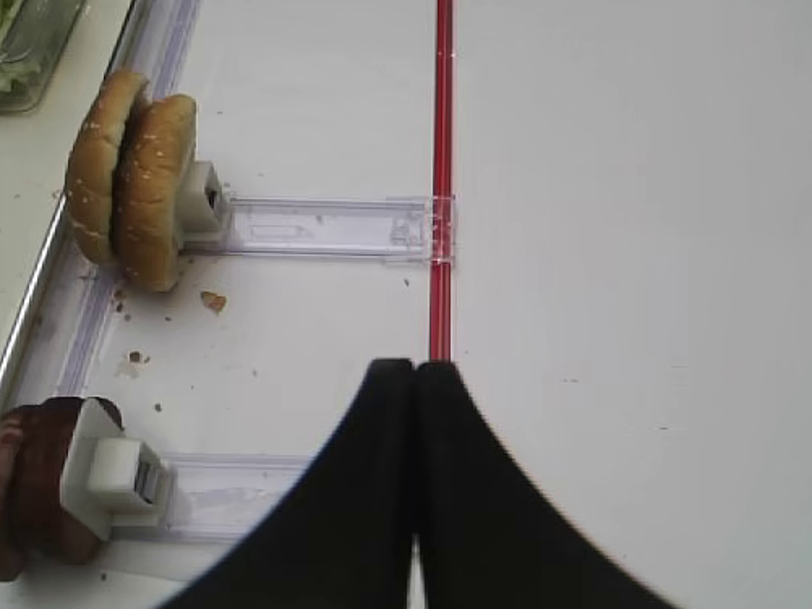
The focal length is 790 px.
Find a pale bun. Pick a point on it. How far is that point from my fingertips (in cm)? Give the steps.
Where the fingertips would meet: at (413, 366), depth ≈ 12.2 cm
Pale bun: at (158, 156), depth ≈ 32.9 cm
Ahead = object depth − fingertip depth = 32.9 − 12.2 = 20.7 cm
Right of the fingertips ≈ -10.7 cm
Down from the fingertips ≈ -4.5 cm
Distance = √(ahead² + right² + down²) = √(20.7² + (-10.7)² + (-4.5)²) = 23.7 cm
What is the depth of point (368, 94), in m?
0.449
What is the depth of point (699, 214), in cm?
40.0
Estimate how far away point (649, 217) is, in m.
0.398
